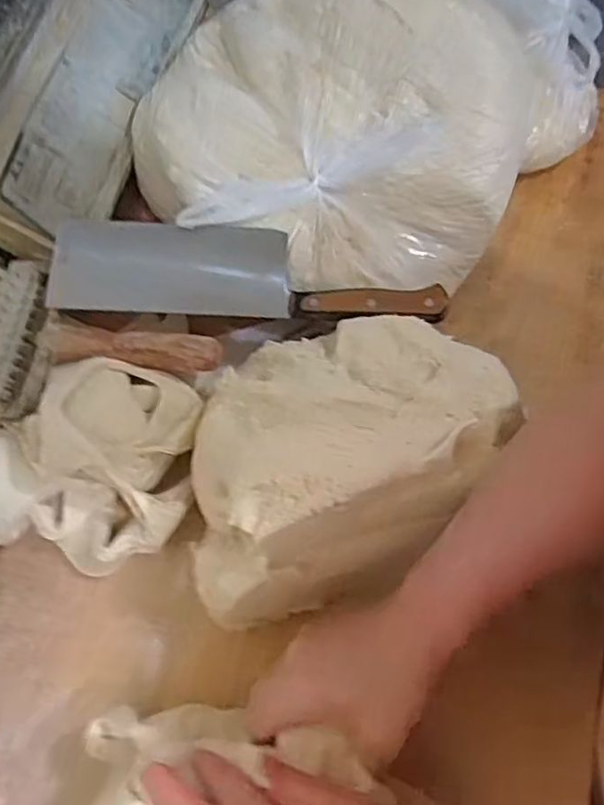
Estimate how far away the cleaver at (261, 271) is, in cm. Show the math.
Edges: (48, 274), (445, 291)
Actual size ~ 31.0 cm
Apparent size = sqrt((445 - 48)**2 + (291 - 274)**2) = 397 px
Focal length ~ 670 px
Distance = focal length * actual size / apparent size = 670 * 31.0 / 397 = 52.3 cm
